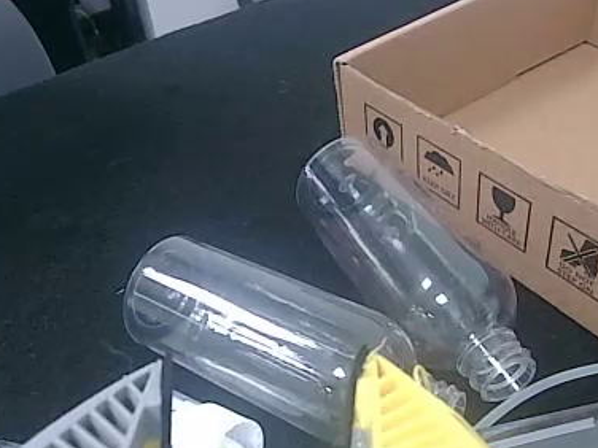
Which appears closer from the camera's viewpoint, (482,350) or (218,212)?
(482,350)

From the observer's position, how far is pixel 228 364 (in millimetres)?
226

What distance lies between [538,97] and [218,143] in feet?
0.530

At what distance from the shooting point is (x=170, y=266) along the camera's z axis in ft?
0.792

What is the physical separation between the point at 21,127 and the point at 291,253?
0.195 metres

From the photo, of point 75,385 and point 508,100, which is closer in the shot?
point 75,385

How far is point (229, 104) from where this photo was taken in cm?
38.6

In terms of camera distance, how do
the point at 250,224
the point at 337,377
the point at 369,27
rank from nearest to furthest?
1. the point at 337,377
2. the point at 250,224
3. the point at 369,27

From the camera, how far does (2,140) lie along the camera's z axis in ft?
1.282

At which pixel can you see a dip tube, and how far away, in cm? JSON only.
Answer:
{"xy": [562, 377], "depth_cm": 25.7}

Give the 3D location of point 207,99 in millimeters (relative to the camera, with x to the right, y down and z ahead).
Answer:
(-50, -68, 393)

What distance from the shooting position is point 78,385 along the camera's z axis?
0.259 meters

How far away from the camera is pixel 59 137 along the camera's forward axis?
385mm

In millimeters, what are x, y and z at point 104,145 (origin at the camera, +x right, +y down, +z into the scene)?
(-102, -41, 373)

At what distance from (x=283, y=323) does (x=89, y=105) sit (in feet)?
0.779

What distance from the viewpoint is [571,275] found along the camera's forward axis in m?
0.258

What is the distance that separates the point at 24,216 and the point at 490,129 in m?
0.226

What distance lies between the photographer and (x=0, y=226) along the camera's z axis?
0.332m
